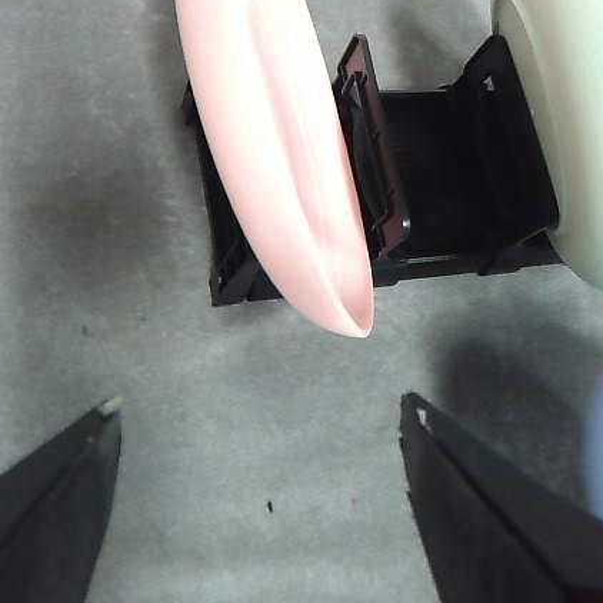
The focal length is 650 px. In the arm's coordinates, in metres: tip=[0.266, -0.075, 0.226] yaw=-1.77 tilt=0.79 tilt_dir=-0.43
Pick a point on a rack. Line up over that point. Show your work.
Rack: pixel (437, 190)
Going straight down, the gripper lands at: (169, 493)
Gap right in the image ≈ 0.149 m
Gap up in the image ≈ 0.170 m
Image right, in the arm's axes = (cos(yaw), sin(yaw)) = (cos(-1.77), sin(-1.77)) = (-0.198, -0.980)
Image up, in the arm's axes = (-sin(yaw), cos(yaw)) = (0.980, -0.198)
Move = gap right * image right + gap up * image up = 0.149 * (-0.198, -0.980) + 0.170 * (0.980, -0.198) = (0.137, -0.180) m
Goal = tip + move = (0.266, -0.075) + (0.137, -0.180) = (0.403, -0.255) m
Length of the move = sqrt(0.137^2 + (-0.180)^2) = 0.226 m
Lined up before moving (within 0.02 m)? 0.226 >= 0.02, so no
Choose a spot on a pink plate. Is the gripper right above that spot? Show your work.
Pink plate: pixel (266, 117)
Going straight down, the gripper lands at: (169, 493)
Gap right in the image ≈ 0.006 m
Gap up in the image ≈ 0.084 m
Image right, in the arm's axes = (cos(yaw), sin(yaw)) = (cos(-1.77), sin(-1.77)) = (-0.198, -0.980)
Image up, in the arm's axes = (-sin(yaw), cos(yaw)) = (0.980, -0.198)
Move = gap right * image right + gap up * image up = 0.006 * (-0.198, -0.980) + 0.084 * (0.980, -0.198) = (0.081, -0.023) m
Goal = tip + move = (0.266, -0.075) + (0.081, -0.023) = (0.347, -0.098) m
Length of the move = sqrt(0.081^2 + (-0.023)^2) = 0.084 m
Lined up (within 0.02 m)? 0.084 >= 0.02, so no
